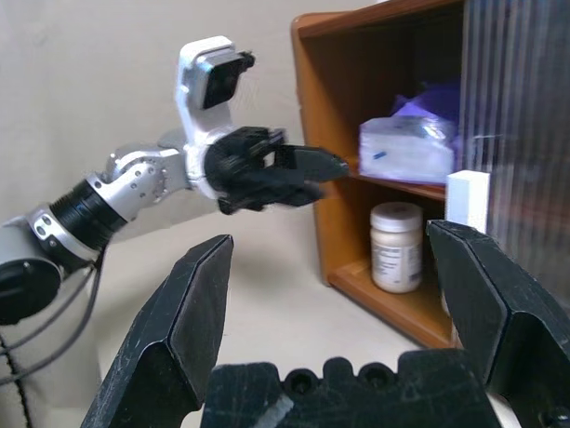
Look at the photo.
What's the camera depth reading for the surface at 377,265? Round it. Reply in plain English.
It's 46 centimeters away.
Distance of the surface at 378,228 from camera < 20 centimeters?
No.
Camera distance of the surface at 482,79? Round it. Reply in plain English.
I'd estimate 26 centimeters.
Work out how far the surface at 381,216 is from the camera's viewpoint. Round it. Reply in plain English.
Depth: 43 centimeters.
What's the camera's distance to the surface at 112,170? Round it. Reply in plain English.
It's roughly 32 centimeters from the lens.
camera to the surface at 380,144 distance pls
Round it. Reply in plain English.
Looks like 36 centimeters.
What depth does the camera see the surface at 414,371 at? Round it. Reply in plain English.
6 centimeters from the camera.
